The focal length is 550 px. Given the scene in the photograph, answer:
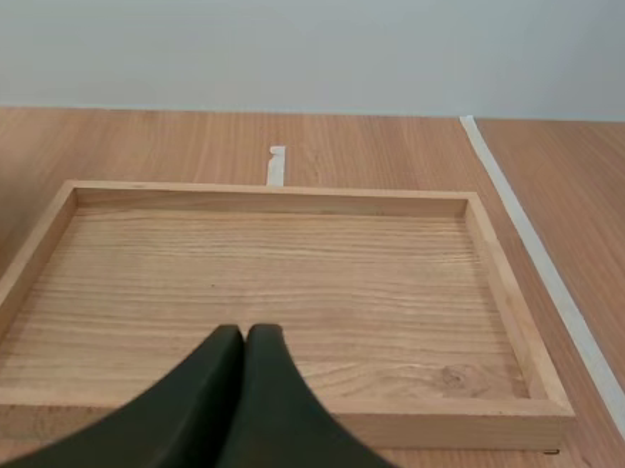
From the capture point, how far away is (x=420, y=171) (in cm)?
40.7

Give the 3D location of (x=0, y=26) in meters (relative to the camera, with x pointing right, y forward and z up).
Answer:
(-0.247, 0.422, 0.165)

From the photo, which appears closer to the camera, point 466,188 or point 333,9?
point 466,188

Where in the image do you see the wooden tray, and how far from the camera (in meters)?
(278, 280), 0.300 meters

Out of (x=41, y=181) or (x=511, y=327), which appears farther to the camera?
(x=41, y=181)

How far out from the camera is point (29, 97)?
461mm

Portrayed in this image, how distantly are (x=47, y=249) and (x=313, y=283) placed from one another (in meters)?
0.148

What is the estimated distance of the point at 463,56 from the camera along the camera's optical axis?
44.3cm

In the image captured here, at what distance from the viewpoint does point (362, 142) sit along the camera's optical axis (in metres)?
0.436

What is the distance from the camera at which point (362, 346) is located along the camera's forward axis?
26.8cm

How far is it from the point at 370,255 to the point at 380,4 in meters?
0.214

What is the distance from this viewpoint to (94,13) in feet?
1.369

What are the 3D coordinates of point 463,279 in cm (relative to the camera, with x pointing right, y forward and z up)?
(8.3, 30.6, -2.5)

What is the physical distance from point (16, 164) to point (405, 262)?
28.8cm

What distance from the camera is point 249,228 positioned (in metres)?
0.334

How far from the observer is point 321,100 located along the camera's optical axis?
0.466 metres

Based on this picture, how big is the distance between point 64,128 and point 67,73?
50 mm

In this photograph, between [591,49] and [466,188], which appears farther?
[591,49]
